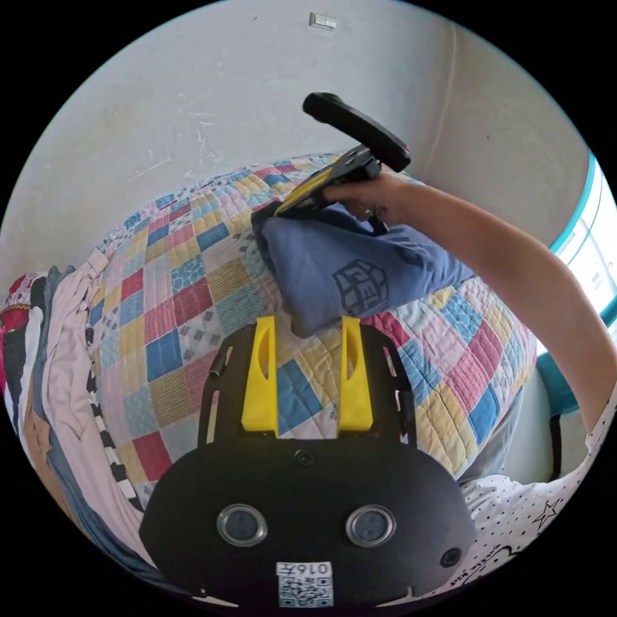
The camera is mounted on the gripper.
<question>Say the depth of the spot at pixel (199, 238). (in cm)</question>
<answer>34.3 centimeters</answer>
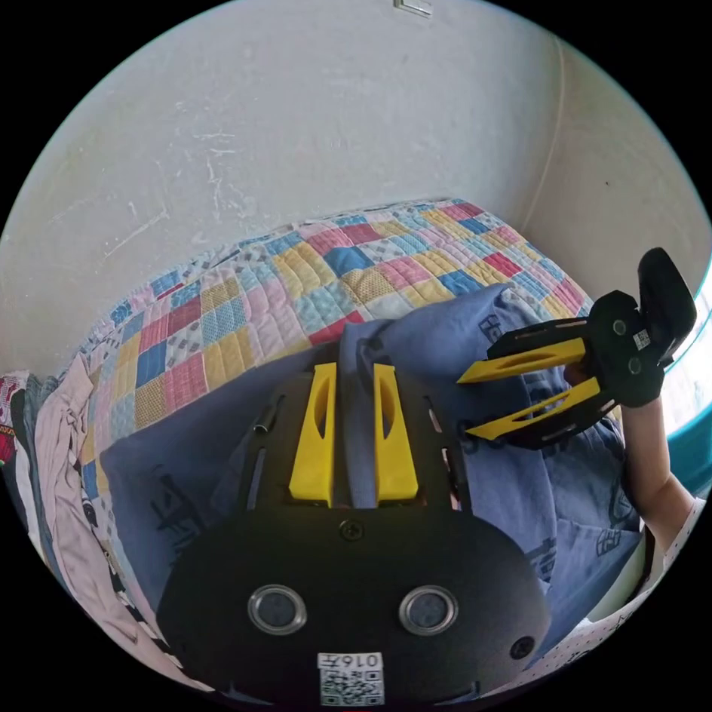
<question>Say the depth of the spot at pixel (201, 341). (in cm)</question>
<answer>27.2 centimeters</answer>
